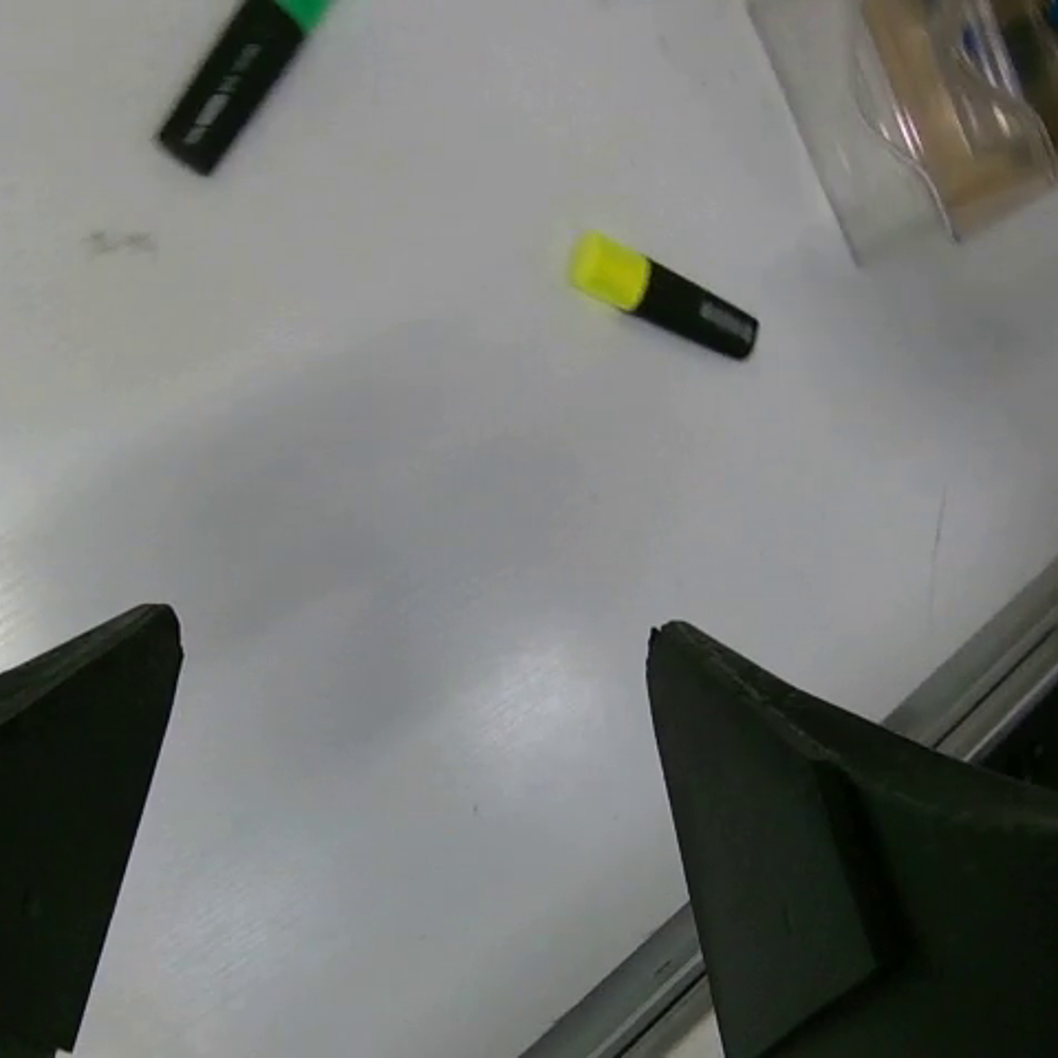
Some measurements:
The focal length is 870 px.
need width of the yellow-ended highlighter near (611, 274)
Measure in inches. Approximately 1.0 in.
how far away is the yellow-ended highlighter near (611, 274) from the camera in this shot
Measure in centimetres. It's about 39.5 cm away.
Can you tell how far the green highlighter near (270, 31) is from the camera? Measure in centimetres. Roughly 33.7 cm from the viewpoint.
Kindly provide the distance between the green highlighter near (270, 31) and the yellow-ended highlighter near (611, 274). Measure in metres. The distance is about 0.175 m.
